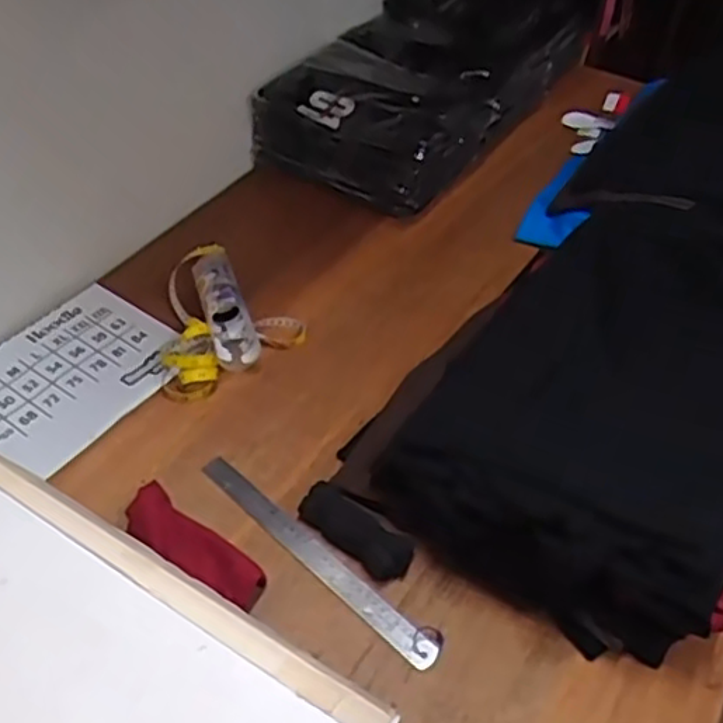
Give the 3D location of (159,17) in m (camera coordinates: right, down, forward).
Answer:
(-0.292, -0.497, 1.161)

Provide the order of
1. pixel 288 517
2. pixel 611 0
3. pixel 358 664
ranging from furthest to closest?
1. pixel 611 0
2. pixel 288 517
3. pixel 358 664

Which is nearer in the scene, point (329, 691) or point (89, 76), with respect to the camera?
point (329, 691)

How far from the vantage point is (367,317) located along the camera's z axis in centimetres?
105.8

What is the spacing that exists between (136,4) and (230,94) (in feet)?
0.59

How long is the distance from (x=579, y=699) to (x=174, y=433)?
51.2 cm

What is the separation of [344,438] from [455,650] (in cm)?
27.8

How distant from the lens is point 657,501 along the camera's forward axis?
3.588ft

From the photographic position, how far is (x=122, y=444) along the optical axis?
0.92 meters

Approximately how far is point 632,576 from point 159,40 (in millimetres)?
979

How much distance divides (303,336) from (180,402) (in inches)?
7.30

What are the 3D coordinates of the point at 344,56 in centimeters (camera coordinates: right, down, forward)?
(-2.8, -49.9, 131.4)

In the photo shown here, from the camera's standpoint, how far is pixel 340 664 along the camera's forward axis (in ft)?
2.48

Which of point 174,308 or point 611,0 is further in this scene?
point 611,0

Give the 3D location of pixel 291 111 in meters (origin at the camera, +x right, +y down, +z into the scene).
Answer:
(-0.106, -0.376, 1.207)

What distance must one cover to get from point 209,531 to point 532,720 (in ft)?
1.18

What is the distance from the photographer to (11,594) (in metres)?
0.60

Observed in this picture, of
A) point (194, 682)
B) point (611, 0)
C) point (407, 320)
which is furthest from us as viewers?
point (611, 0)

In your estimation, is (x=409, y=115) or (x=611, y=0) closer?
(x=409, y=115)

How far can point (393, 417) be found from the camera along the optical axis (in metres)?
0.98

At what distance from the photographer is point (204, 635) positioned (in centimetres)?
58.7

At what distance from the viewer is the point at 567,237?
1170 millimetres

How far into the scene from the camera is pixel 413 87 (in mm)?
1238
